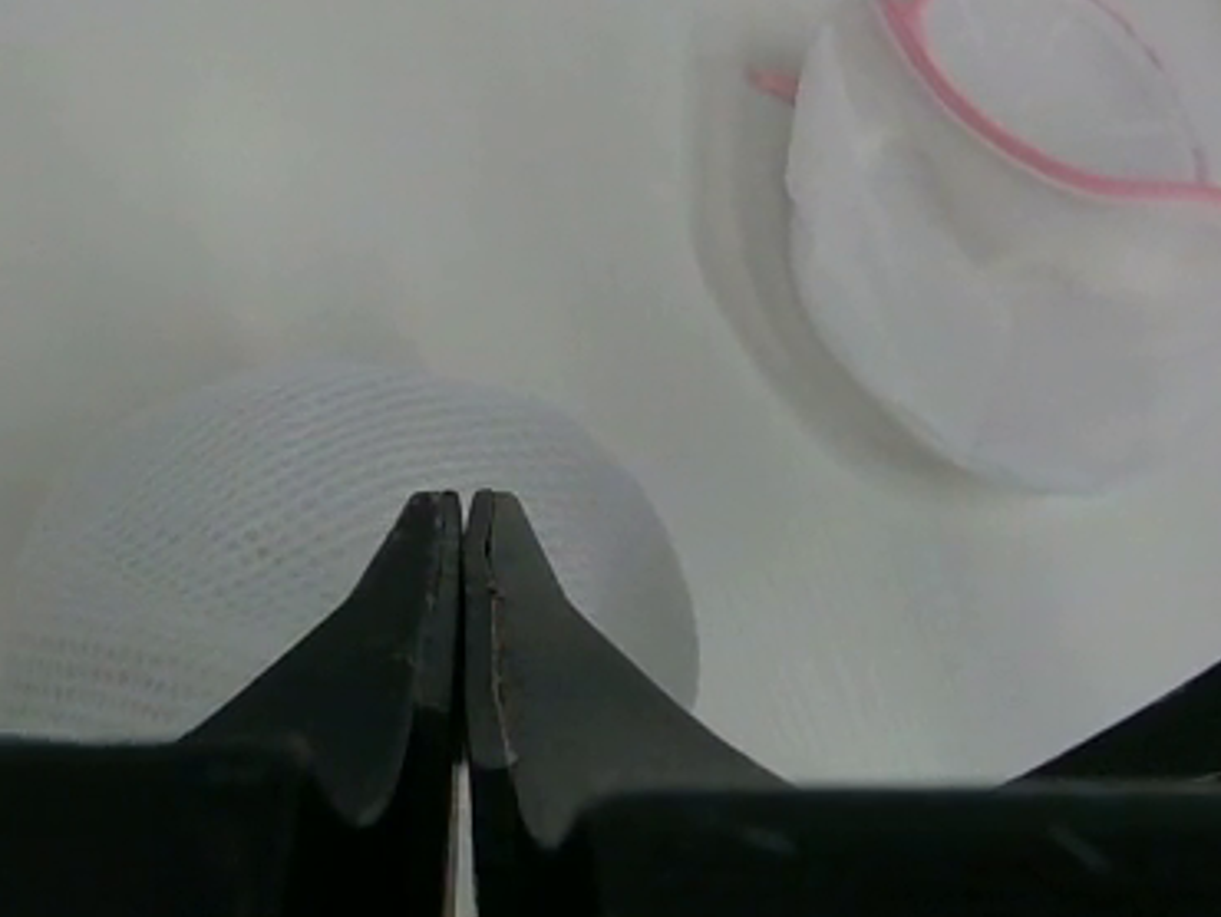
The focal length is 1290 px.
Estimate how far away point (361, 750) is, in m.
0.076
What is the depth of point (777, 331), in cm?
47.7
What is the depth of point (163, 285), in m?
0.410
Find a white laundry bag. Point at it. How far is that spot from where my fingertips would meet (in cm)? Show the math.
Where the fingertips would meet: at (464, 528), depth ≈ 14.9 cm
White laundry bag: at (1027, 268), depth ≈ 46.5 cm
Forward = object depth - fingertip depth = 46.5 - 14.9 = 31.6 cm
Right of the fingertips ≈ 20.6 cm
Down from the fingertips ≈ -5.3 cm
Total distance = sqrt(forward^2 + right^2 + down^2) = sqrt(31.6^2 + 20.6^2 + (-5.3)^2) = 38.1 cm
